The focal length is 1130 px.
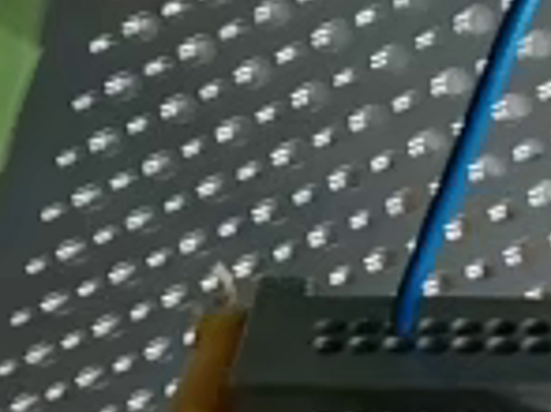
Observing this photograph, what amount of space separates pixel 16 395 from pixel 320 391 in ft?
1.021

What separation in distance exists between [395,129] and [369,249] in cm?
4.0

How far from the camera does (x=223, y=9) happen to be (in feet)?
1.165

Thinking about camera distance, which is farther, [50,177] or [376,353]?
[50,177]

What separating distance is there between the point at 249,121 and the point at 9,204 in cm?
9.2

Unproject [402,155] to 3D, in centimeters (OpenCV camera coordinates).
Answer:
(3.9, -1.6, 34.6)

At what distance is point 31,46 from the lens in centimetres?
38.1

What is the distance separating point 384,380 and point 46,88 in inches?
11.13

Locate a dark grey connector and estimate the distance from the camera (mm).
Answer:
(432,361), 121 mm

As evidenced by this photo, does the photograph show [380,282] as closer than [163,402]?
Yes

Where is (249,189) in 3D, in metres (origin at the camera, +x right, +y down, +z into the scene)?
(-0.008, -0.005, 0.366)

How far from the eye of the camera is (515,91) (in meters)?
0.329

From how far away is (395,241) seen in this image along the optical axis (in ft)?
1.157

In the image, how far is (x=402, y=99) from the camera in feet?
1.125

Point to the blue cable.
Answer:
(515, 35)

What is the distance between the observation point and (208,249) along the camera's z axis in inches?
14.77

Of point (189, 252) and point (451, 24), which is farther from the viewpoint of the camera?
point (189, 252)

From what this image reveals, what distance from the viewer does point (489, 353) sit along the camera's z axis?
12.1 centimetres

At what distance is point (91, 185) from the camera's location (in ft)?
1.261
